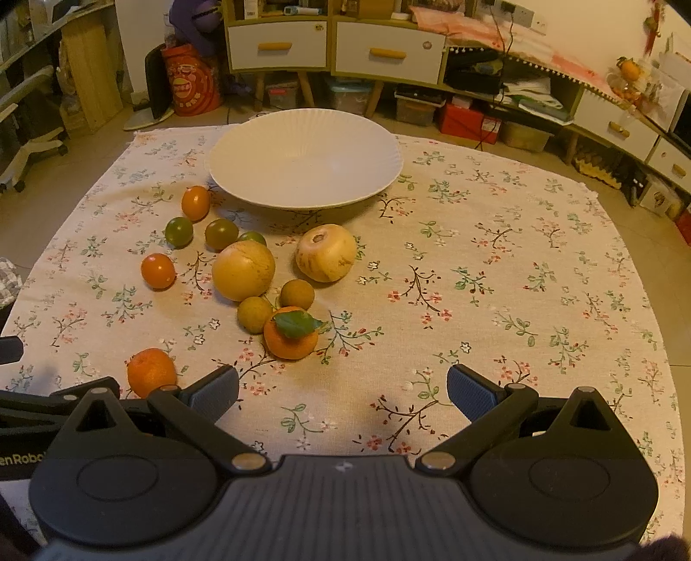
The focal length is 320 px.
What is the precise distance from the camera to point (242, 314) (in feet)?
0.761

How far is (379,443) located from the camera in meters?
0.190

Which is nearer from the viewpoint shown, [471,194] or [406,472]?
[406,472]

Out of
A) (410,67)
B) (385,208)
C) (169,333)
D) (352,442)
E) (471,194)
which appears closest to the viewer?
(352,442)

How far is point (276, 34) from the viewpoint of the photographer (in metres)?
0.814

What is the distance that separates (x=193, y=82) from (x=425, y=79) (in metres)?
0.915

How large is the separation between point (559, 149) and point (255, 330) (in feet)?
4.834

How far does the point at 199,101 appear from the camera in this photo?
108.6 centimetres

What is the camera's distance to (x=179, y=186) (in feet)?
1.053

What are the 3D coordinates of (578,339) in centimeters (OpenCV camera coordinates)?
(21.8, 4.2, 23.6)

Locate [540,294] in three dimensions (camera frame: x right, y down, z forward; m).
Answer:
(0.189, 0.000, 0.264)

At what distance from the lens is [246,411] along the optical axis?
0.669 feet

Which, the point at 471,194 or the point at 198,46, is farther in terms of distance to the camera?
the point at 198,46

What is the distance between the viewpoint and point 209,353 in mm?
227

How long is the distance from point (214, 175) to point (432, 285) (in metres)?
0.231

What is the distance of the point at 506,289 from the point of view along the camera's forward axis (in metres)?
0.266

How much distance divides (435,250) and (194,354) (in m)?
0.227

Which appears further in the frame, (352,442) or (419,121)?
(419,121)

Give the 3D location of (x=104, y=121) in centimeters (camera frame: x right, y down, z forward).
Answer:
(-129.5, -93.4, 119.0)

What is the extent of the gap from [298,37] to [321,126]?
80.3 cm

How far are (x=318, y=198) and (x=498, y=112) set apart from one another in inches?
40.61

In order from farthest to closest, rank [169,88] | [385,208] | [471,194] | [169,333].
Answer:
[169,88]
[471,194]
[385,208]
[169,333]

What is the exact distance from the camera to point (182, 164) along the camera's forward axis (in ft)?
1.156
